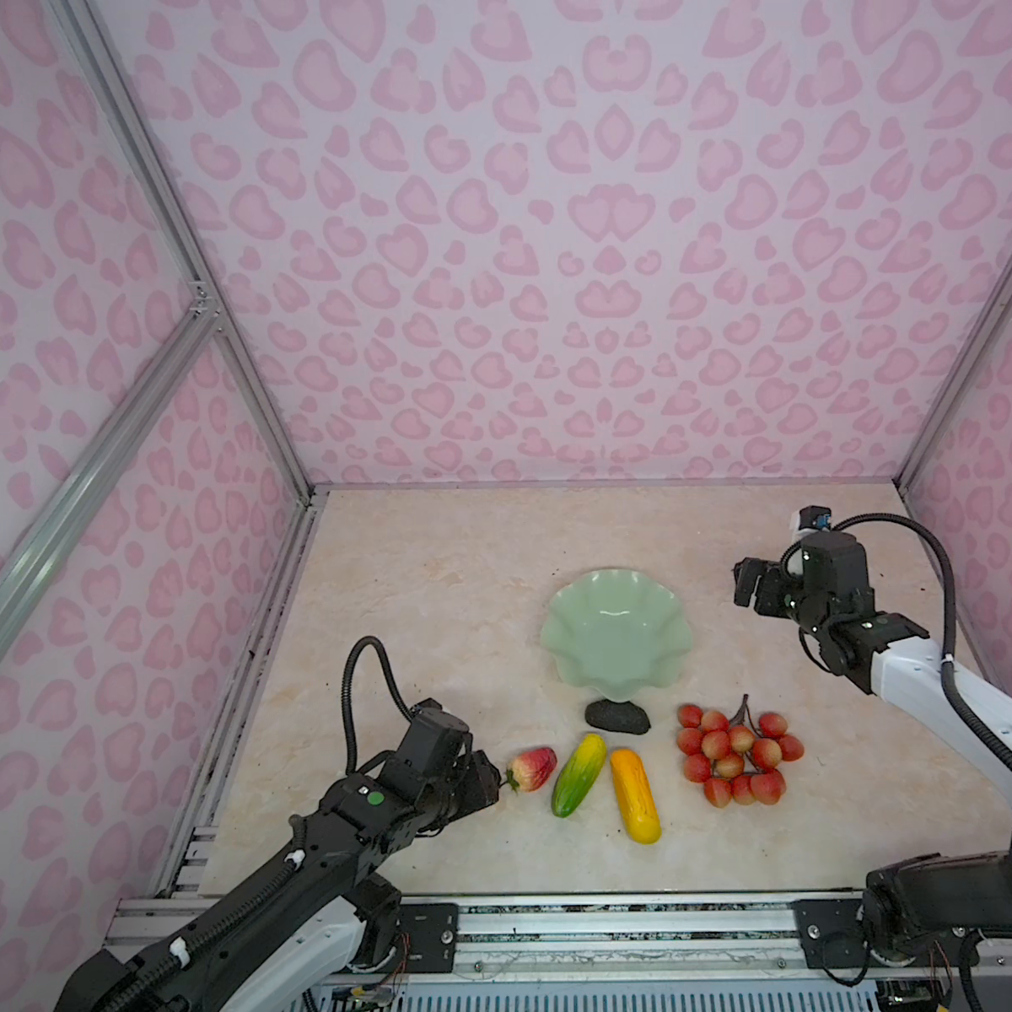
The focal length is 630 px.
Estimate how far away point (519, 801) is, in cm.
84.0
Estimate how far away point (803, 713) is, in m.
0.934
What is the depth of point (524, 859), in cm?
81.0
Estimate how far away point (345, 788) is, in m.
0.613
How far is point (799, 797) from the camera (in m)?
0.859
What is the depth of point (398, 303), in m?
0.984
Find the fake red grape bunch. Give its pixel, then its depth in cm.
(739, 756), 86.8 cm
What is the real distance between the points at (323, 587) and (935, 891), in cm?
94.9
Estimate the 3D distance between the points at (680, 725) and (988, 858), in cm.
42.4
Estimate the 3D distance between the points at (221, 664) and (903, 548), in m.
1.189
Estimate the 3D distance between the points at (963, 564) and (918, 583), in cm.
10.5
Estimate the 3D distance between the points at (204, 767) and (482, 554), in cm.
53.1
